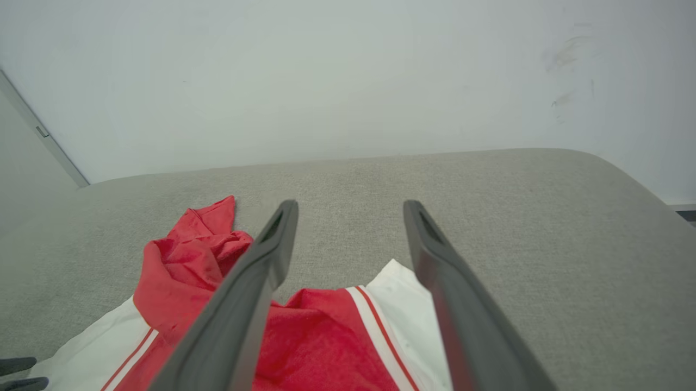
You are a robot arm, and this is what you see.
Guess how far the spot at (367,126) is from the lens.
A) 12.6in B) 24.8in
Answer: B
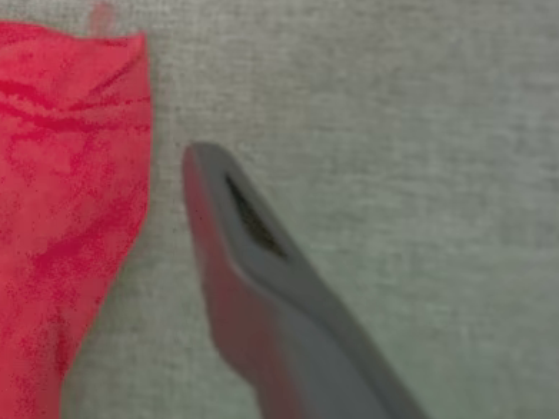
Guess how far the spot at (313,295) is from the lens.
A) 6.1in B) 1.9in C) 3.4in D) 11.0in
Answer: C
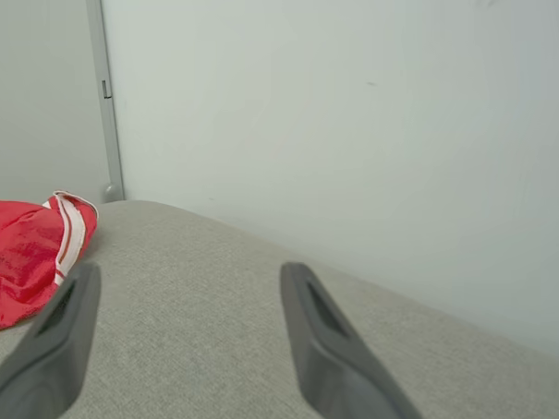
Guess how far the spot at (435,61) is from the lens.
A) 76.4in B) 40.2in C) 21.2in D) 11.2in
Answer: C
